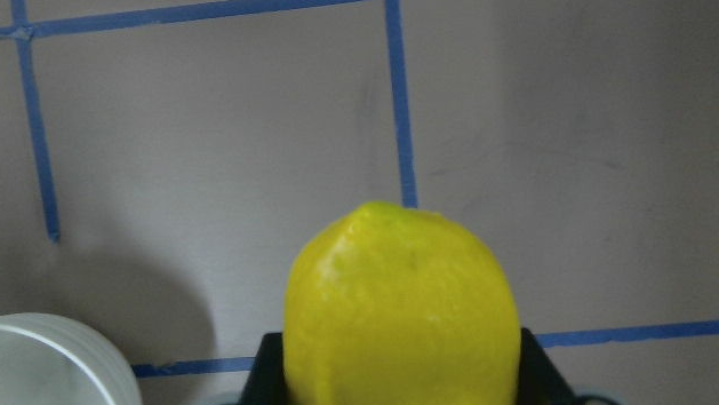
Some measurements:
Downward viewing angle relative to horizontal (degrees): 78 degrees
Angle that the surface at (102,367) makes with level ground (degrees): 79 degrees
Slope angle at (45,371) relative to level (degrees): 1 degree
